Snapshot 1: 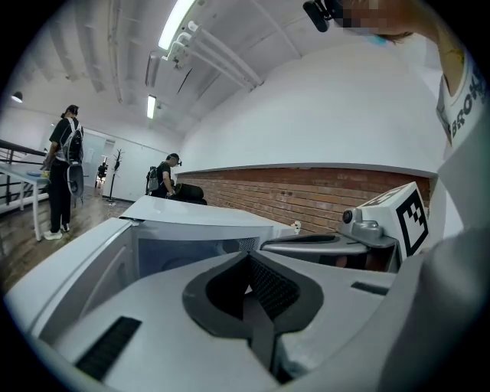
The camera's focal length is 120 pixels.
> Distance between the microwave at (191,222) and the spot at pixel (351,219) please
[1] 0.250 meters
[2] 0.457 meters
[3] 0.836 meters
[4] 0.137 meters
1
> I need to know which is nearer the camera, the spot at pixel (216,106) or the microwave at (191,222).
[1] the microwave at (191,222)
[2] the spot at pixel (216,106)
1
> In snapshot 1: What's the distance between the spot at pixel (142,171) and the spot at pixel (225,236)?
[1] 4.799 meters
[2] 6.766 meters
1
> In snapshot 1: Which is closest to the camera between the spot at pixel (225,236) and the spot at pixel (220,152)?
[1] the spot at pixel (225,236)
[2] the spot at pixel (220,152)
1
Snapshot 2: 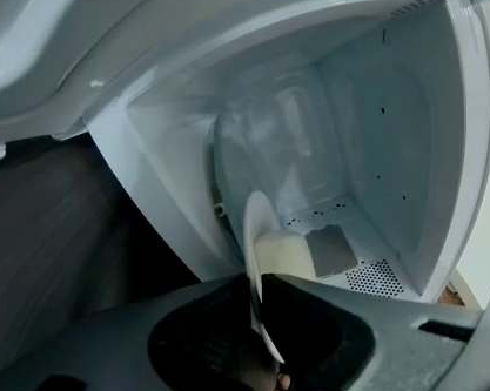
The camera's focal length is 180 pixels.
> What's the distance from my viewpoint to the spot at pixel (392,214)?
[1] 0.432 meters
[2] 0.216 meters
2
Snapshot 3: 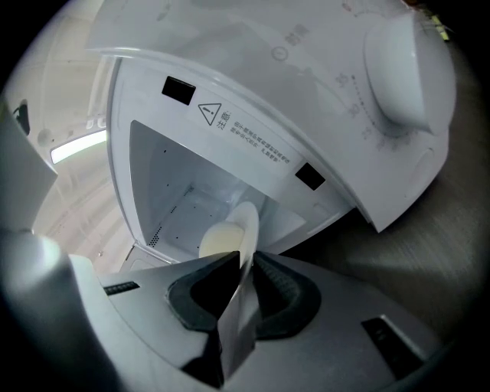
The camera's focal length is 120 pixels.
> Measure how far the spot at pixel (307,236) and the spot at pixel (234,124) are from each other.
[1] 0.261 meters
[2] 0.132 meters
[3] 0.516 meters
2
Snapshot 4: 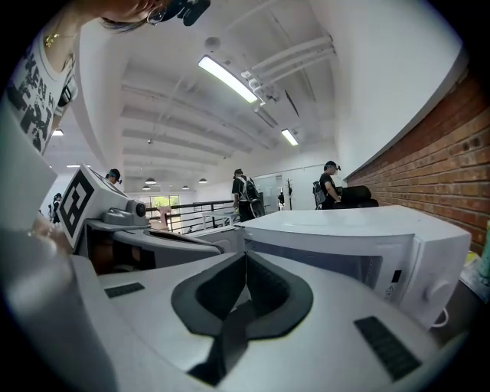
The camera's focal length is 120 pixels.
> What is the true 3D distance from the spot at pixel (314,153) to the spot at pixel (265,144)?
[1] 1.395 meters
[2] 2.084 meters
2
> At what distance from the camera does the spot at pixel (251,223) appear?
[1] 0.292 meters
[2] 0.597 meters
1
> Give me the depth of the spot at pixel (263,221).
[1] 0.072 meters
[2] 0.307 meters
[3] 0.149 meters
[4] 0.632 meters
2
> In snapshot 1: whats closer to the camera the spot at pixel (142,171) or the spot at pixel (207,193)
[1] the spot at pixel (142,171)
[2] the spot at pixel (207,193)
2
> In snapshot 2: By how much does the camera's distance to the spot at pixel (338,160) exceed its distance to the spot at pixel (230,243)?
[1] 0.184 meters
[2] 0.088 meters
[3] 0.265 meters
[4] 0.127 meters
1
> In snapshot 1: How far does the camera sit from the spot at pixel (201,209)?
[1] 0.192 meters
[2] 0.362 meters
2
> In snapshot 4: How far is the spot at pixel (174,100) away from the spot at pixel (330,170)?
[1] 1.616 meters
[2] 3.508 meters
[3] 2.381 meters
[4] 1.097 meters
2
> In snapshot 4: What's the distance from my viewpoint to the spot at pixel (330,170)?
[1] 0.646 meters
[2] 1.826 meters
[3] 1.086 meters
2
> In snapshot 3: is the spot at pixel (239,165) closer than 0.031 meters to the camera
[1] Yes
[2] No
2
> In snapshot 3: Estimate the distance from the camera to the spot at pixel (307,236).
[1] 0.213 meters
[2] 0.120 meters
2
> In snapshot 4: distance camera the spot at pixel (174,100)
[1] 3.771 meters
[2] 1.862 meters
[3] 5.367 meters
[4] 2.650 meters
2
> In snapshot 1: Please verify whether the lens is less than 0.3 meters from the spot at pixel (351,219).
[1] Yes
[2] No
1
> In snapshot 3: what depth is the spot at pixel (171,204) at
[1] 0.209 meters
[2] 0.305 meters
2
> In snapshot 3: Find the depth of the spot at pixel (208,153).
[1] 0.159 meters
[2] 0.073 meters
2
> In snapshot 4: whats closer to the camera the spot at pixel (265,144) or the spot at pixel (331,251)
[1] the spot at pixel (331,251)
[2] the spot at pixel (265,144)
1
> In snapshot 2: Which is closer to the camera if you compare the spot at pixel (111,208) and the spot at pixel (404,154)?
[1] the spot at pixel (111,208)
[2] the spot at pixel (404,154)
1
